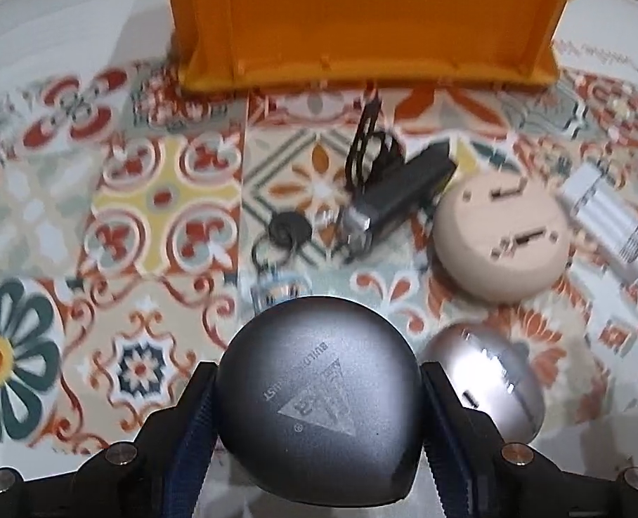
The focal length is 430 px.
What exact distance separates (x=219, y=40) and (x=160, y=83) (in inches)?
2.85

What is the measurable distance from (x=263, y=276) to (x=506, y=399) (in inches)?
4.99

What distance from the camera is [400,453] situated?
0.300 feet

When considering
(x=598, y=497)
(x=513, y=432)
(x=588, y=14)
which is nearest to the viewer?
(x=598, y=497)

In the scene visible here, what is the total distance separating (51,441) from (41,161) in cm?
19.0

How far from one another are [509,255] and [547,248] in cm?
2.1

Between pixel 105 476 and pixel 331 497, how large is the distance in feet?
0.165

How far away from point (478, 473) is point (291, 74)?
26.1 cm

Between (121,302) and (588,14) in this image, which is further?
(588,14)

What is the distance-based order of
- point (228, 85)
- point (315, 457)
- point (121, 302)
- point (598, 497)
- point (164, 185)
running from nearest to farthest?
point (598, 497), point (315, 457), point (121, 302), point (164, 185), point (228, 85)

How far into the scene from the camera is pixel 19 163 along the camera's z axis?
0.828 ft

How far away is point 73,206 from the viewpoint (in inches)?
9.17

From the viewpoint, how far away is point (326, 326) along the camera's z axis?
0.104m

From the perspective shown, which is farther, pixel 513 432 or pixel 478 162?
pixel 478 162

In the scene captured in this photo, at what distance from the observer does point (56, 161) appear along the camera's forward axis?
0.827ft

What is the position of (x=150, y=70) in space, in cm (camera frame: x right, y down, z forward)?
(-13.2, -14.9, 30.0)

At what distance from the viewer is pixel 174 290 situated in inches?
8.17

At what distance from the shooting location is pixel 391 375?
98 mm

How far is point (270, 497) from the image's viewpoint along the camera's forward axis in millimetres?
161

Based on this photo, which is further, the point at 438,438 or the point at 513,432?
the point at 513,432

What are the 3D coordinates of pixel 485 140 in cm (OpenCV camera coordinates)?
(11.2, -8.0, 26.8)

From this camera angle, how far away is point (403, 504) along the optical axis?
0.161m

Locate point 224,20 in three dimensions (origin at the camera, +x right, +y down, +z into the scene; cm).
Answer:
(-5.7, -14.5, 22.9)
